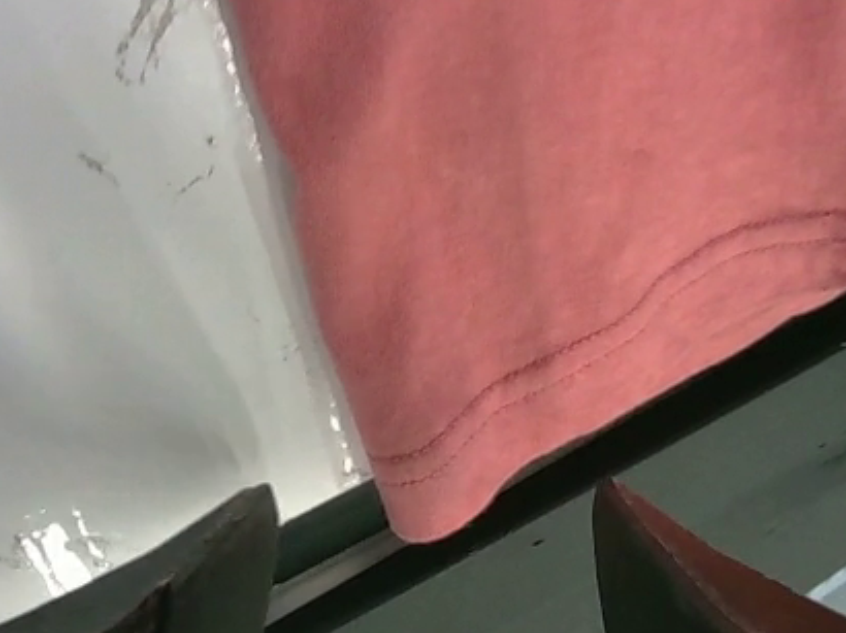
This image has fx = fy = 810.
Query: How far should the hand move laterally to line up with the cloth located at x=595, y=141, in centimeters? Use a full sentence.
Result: To line the gripper up with the cloth located at x=595, y=141, it needs to move 3.1 cm to the right.
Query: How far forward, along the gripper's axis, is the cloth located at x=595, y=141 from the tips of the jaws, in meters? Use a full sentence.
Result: Only counting the approach direction, the cloth located at x=595, y=141 is forward of the fingertip plane by 0.053 m.
